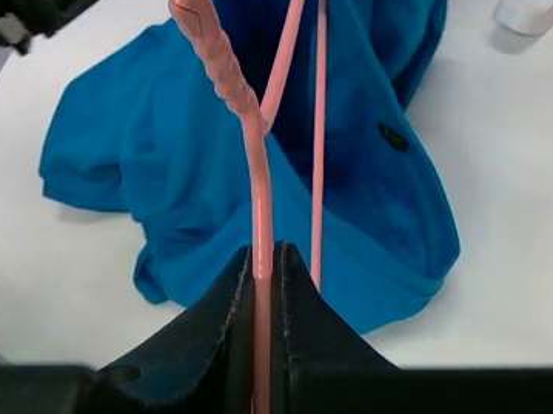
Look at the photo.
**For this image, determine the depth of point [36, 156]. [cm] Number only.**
61

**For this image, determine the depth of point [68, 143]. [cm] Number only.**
51

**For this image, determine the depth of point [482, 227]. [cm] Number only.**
37

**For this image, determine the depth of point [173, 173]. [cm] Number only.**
41

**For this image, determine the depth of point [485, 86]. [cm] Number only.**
40

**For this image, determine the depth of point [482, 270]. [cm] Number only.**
36

